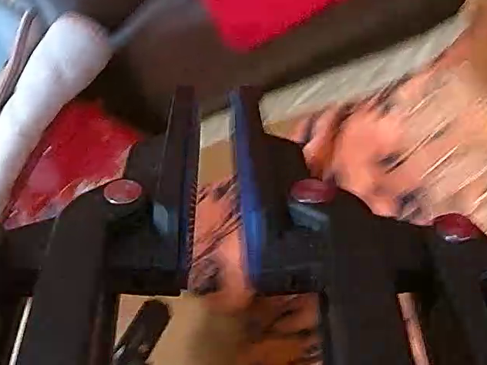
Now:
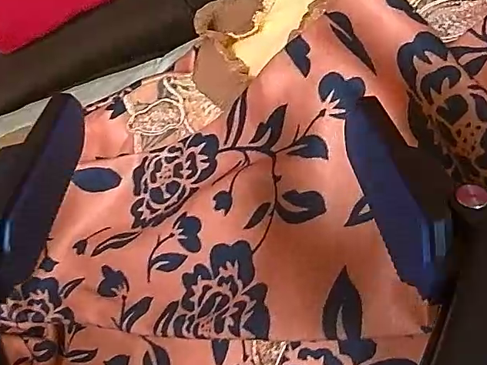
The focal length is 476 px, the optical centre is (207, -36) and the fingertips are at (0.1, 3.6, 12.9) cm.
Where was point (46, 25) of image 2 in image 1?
[291, 18]
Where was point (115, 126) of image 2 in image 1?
[383, 123]
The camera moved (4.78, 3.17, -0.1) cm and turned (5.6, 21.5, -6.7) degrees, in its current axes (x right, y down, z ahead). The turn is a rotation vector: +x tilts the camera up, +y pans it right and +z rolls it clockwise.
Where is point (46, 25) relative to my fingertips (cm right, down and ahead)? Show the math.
Match in image 1: (291, 18)
Lens distortion: too large to triangulate
Estimated depth ≈ 36.4 cm
Right of the camera ≈ -12.9 cm
Down from the camera ≈ 4.8 cm
Offset = (right, down, depth) − fingertips = (-12.9, 4.8, 36.4) − (0.1, 3.6, 12.9) = (-13.0, 1.2, 23.5) cm
Is that point where the fingertips would close? no
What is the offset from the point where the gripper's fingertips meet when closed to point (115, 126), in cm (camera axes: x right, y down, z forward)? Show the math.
Match in image 1: (383, 123)
Lens distortion: too large to triangulate
Estimated depth ≈ 31.6 cm
Right of the camera ≈ -6.4 cm
Down from the camera ≈ 11.4 cm
Offset = (right, down, depth) − fingertips = (-6.4, 11.4, 31.6) − (0.1, 3.6, 12.9) = (-6.5, 7.8, 18.7) cm
Is that point where the fingertips would close? no
